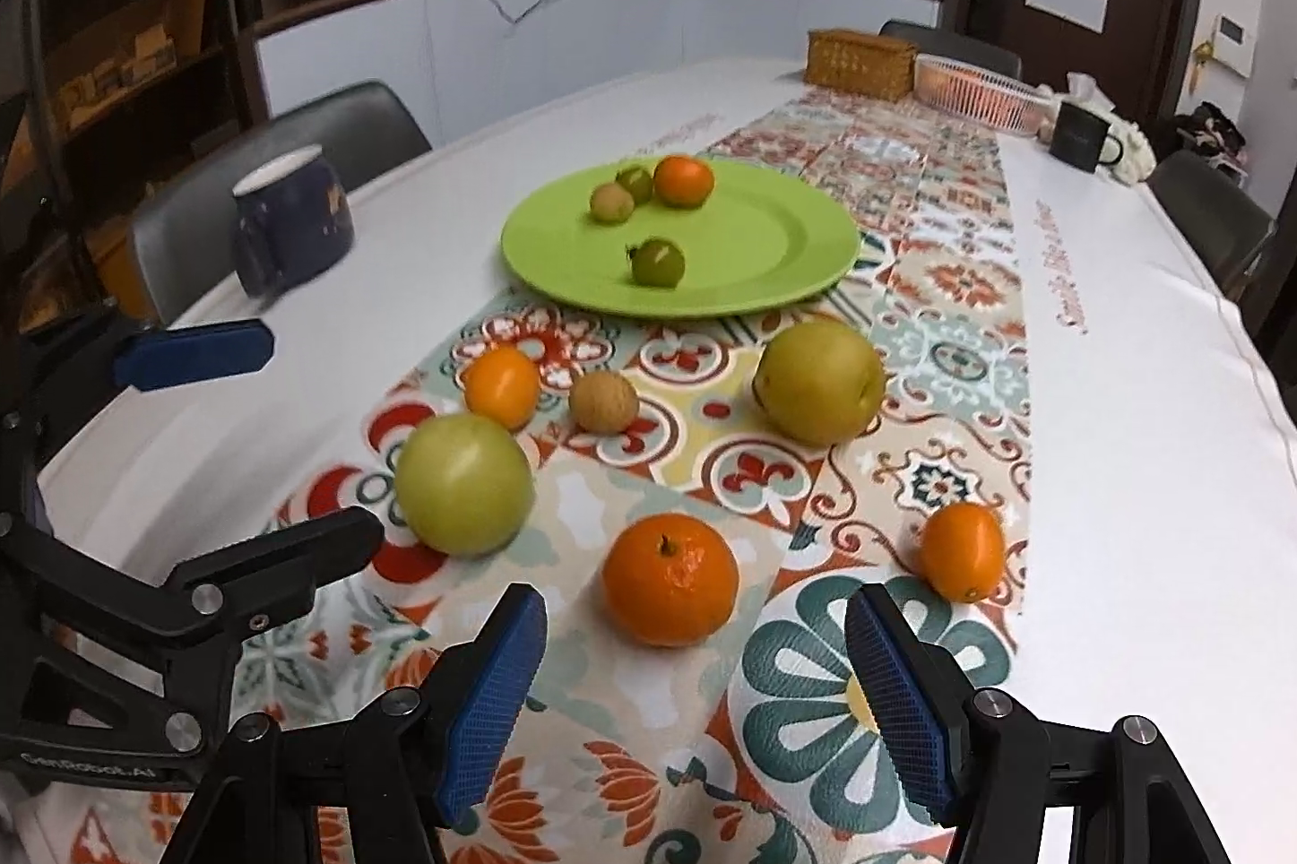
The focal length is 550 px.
How broad is the yellow-green pear at (820, 382)? Give it in m. Digits only. Answer: 0.049
For my lab report, what is the width of the brown longan at (603, 402)? Give it in m. Digits only. Answer: 0.027
Given the yellow-green pear at (820, 382) and the green plate at (778, 229), return the one closer to the camera. Answer: yellow-green pear
In terms of distance to the camera, which is greater: the green apple at (464, 485) or the dark blue mug at (289, 220)? Answer: dark blue mug
Which is more close to camera, the stem at (669, 547) or the brown longan at (603, 402)? Answer: stem
